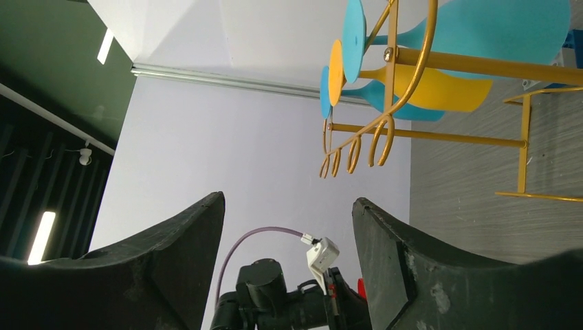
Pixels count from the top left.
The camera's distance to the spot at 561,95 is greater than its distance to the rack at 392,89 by 10in.
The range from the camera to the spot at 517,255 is 19in.
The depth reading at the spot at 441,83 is 13in.
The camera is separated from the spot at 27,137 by 72in.
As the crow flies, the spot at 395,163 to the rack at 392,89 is 34in.
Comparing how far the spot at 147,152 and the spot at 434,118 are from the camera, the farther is the spot at 147,152.
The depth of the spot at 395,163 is 39in.
